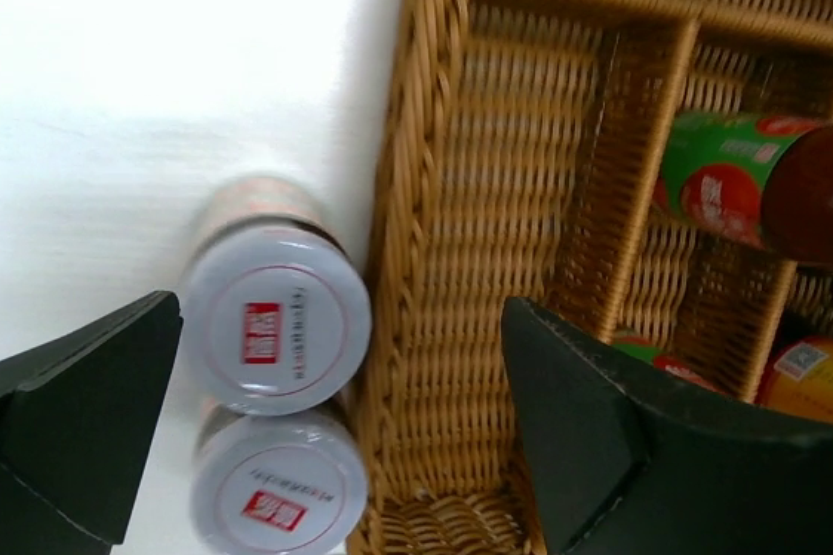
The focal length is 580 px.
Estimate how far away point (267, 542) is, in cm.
20.3
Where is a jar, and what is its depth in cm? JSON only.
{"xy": [277, 485], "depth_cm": 19.7}
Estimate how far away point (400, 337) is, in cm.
23.1
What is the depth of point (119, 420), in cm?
11.5
